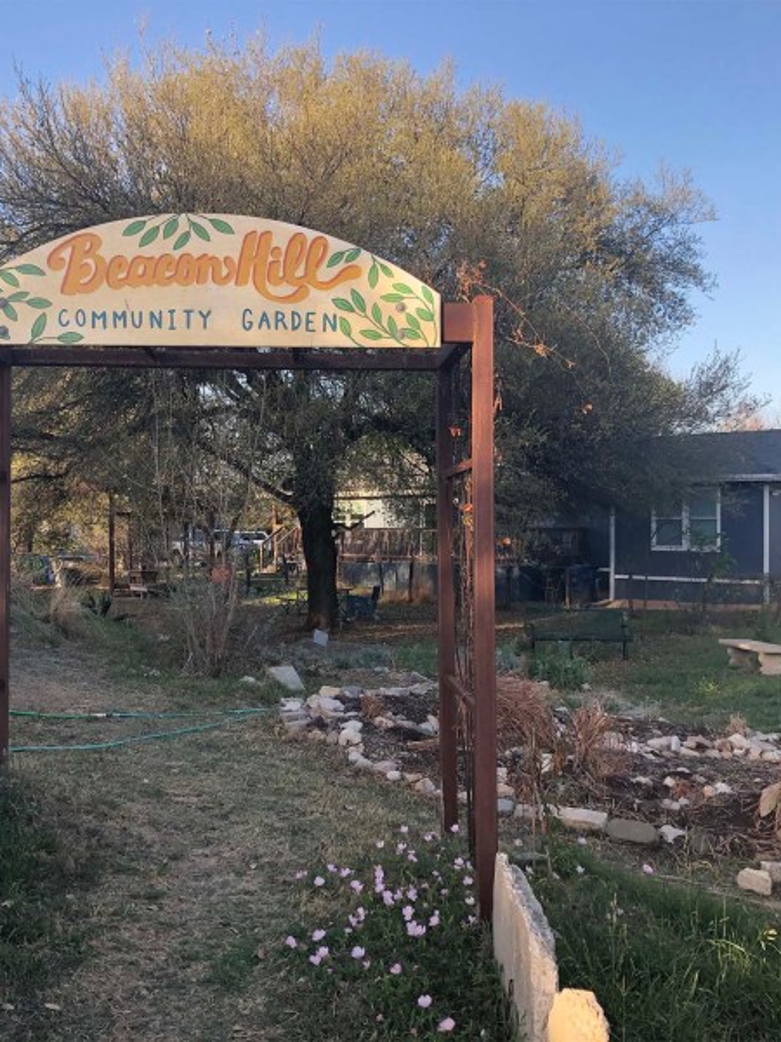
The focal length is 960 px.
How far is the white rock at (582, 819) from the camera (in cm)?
502.3
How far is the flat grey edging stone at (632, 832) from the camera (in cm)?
487.1
